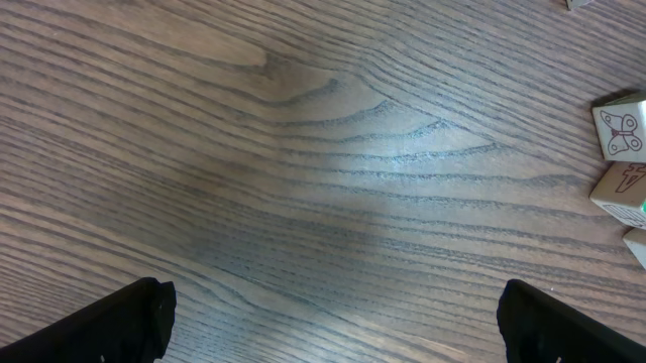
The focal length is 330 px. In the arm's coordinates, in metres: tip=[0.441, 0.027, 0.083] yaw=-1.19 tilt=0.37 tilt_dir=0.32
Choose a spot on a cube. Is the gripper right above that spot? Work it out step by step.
Cube: pixel (620, 119)
Where the gripper would land: (318, 229)
Error right in the picture ≈ 0.150 m
Error up in the picture ≈ 0.060 m
Picture right, in the arm's axes = (cos(yaw), sin(yaw)) = (cos(-1.19), sin(-1.19)) = (0.372, -0.928)
Picture up, in the arm's axes = (-sin(yaw), cos(yaw)) = (0.928, 0.372)
Move = error right * picture right + error up * picture up = 0.150 * (0.372, -0.928) + 0.060 * (0.928, 0.372) = (0.111, -0.117) m
New position = tip + move = (0.441, 0.027) + (0.111, -0.117) = (0.552, -0.090) m
Distance to move = sqrt(0.111^2 + (-0.117)^2) = 0.161 m
Lined up (within 0.02 m)? 0.161 >= 0.02, so no
